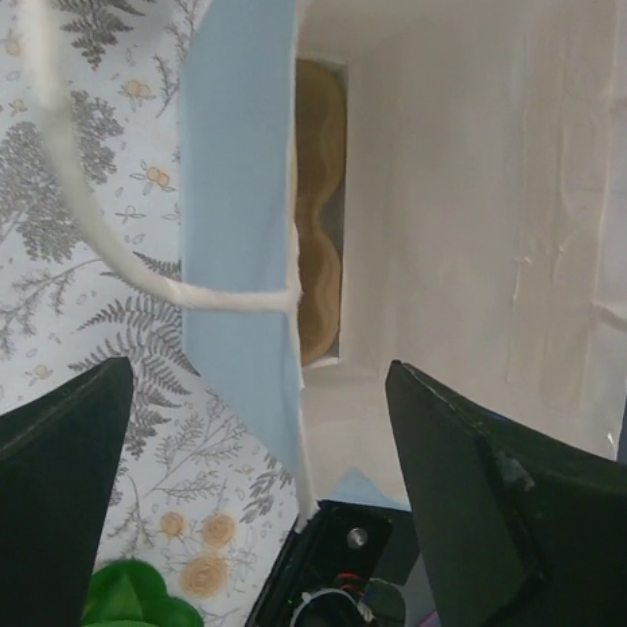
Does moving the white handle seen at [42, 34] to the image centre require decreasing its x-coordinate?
no

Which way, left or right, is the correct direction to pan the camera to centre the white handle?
left

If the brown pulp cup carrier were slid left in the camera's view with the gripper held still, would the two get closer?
yes

